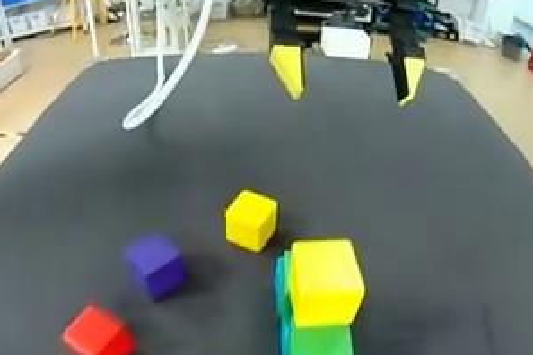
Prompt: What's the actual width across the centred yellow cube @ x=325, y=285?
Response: 3.4 centimeters

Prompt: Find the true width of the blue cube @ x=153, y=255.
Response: 3.5 centimeters

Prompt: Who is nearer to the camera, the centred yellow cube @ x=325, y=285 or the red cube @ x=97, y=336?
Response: the centred yellow cube

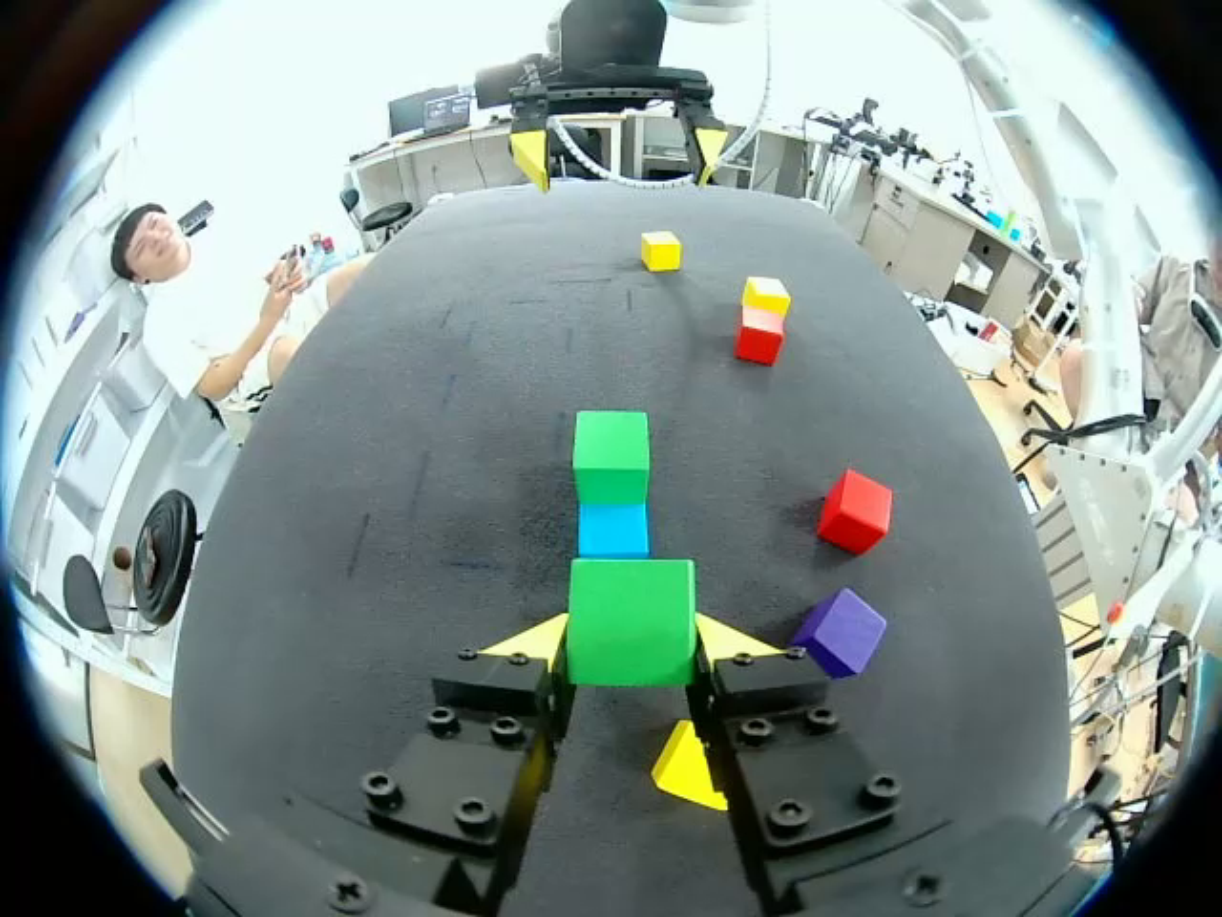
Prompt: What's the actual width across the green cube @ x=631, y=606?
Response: 3.0 centimeters

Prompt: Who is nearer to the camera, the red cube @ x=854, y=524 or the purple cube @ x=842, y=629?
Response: the purple cube

